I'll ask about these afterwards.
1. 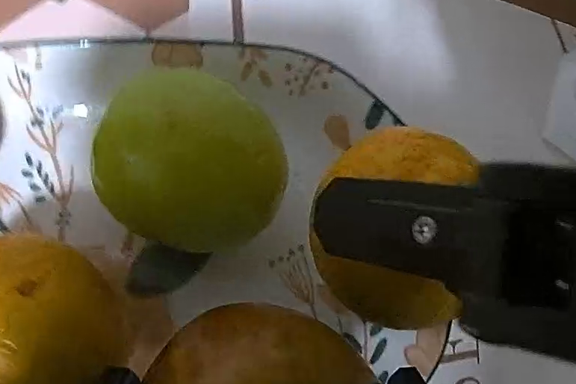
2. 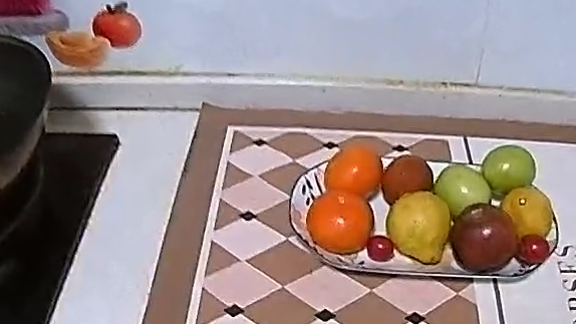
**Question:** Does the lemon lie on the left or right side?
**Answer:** Right

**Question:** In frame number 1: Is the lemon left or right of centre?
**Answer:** Left

